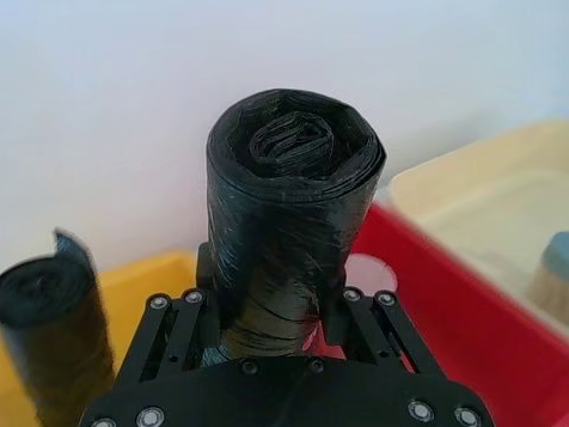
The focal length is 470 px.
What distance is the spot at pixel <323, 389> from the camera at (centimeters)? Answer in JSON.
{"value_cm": 11.2}

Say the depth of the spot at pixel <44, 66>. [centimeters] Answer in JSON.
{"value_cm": 28.7}

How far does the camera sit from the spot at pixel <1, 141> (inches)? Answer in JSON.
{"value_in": 11.6}

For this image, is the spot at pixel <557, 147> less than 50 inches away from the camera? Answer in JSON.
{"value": true}

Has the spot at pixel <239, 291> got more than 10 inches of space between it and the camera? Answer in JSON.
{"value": false}

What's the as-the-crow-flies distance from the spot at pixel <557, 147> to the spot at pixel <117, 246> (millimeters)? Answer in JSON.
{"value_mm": 558}

